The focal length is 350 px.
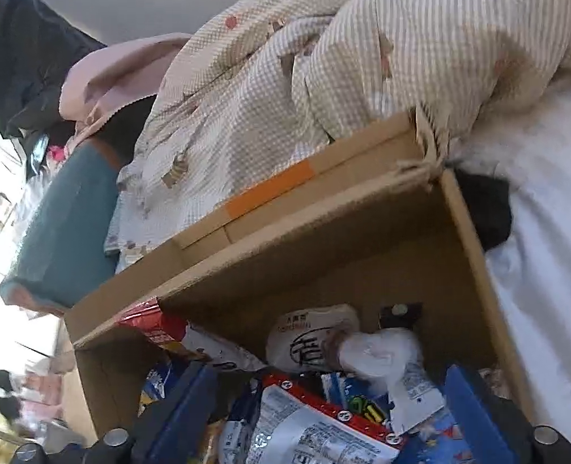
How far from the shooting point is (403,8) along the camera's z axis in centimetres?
26.7

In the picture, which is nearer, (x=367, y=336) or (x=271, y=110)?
(x=367, y=336)

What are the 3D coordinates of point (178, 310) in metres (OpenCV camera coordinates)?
(-0.068, 0.047, 0.206)

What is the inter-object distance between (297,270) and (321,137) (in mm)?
241

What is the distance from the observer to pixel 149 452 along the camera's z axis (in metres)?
0.065

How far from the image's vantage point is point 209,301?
212 mm

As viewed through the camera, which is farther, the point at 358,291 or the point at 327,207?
the point at 358,291

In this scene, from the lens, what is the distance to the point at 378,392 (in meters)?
0.164

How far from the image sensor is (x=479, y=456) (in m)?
0.067

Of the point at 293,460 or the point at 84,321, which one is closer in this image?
the point at 293,460

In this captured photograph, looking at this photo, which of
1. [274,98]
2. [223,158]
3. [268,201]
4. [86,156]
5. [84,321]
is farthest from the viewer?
[86,156]

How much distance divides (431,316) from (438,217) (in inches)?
2.57

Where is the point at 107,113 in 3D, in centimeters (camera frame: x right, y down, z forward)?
(-45.6, -31.0, 77.3)

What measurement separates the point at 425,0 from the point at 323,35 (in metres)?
0.129

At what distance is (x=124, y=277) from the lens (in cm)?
30.9

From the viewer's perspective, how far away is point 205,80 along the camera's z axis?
1.766ft

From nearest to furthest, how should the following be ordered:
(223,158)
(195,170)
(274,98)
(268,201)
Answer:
(268,201) → (274,98) → (223,158) → (195,170)

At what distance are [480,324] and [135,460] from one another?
0.191 metres

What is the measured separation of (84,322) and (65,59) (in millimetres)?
912

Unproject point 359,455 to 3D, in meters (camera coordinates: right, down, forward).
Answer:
(0.033, 0.105, 0.138)

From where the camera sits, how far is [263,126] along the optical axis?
437 millimetres

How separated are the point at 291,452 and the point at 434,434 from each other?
0.075m

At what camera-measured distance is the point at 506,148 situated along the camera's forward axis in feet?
0.873
